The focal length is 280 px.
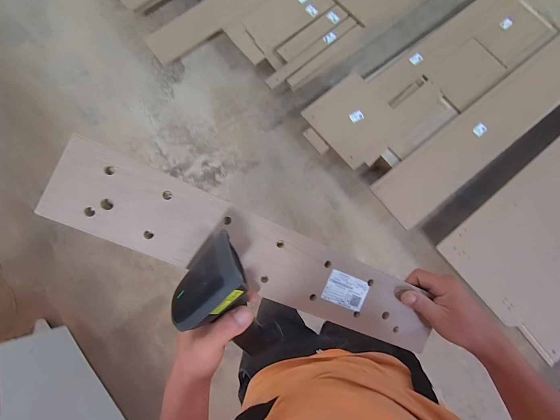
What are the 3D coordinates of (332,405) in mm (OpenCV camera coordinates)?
(68, 253, 366)

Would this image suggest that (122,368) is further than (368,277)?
Yes

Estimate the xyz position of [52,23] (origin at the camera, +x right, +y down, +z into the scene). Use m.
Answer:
(-1.236, -1.011, 1.538)

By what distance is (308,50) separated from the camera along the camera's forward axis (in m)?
1.426

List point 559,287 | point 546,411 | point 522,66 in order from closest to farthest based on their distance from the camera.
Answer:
point 546,411, point 559,287, point 522,66

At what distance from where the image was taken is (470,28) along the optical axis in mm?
1501

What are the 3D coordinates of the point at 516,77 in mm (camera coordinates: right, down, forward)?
(1320, -741, 1585)

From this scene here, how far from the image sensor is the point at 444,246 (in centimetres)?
125.9

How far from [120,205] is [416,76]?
5.214ft

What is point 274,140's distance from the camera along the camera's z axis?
1.496m

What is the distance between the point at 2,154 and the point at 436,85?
7.202 feet

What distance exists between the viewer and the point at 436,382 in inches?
52.83

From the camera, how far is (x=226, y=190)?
4.701 feet

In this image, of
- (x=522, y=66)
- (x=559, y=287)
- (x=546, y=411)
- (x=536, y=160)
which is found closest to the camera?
(x=546, y=411)

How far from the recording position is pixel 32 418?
0.867 metres

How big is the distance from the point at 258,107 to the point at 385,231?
921 mm

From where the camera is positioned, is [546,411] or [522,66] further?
[522,66]

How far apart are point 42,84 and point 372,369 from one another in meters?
1.920

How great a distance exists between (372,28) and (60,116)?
1761 mm

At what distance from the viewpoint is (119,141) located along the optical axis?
1.469 meters

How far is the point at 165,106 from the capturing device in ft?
4.952

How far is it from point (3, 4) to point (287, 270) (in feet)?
7.505

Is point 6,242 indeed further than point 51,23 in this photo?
No
